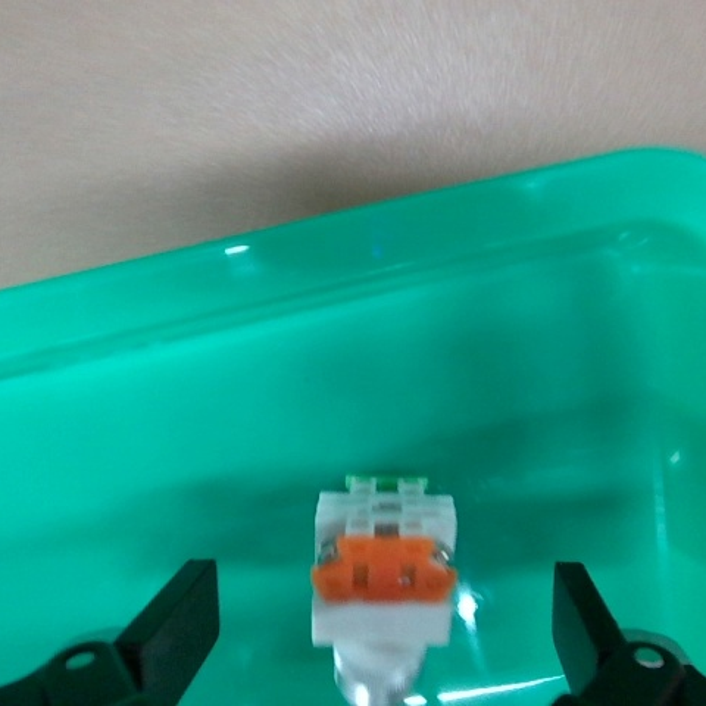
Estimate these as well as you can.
(1) In order to align with the green tray located at (558, 341), should the arm translate left or right?
Solution: Right
(2) How much do I need to move up or down, in my own frame, to center the gripper on the green tray located at (558, 341)?
Solution: 0.067m up
